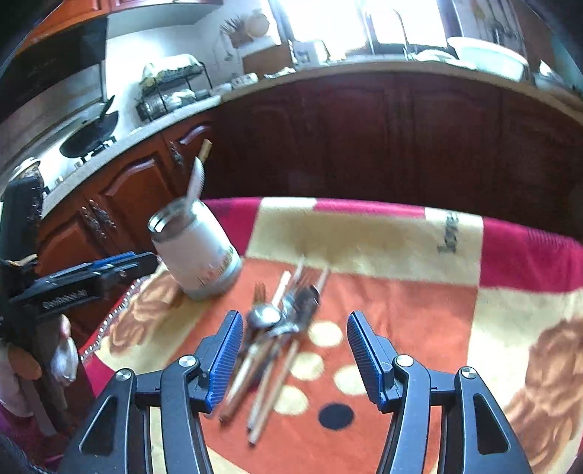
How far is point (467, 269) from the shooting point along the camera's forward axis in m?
0.217

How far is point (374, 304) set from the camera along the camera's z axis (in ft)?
0.807

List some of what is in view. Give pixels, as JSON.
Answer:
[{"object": "dish rack", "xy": [174, 91]}, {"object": "wok", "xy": [88, 132]}]

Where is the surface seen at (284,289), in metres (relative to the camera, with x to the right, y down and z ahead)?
(-0.009, 0.069, 0.299)

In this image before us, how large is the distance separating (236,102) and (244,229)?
0.898m

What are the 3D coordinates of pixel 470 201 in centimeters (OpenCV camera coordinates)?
(75.9, -17.2, 75.1)

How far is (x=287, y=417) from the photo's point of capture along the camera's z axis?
0.170m

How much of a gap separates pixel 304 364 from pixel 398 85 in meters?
0.891

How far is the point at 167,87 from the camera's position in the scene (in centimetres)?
109.7

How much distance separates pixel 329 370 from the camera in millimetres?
201

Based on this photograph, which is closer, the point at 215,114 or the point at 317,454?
the point at 317,454

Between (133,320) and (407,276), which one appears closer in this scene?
(407,276)

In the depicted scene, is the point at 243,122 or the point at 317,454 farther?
the point at 243,122

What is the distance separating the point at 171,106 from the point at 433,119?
1322 mm

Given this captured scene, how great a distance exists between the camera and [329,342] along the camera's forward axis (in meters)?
0.225

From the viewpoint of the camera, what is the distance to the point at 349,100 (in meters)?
0.768

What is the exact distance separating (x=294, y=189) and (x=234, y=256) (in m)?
0.911

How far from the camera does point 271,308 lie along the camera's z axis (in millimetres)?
269
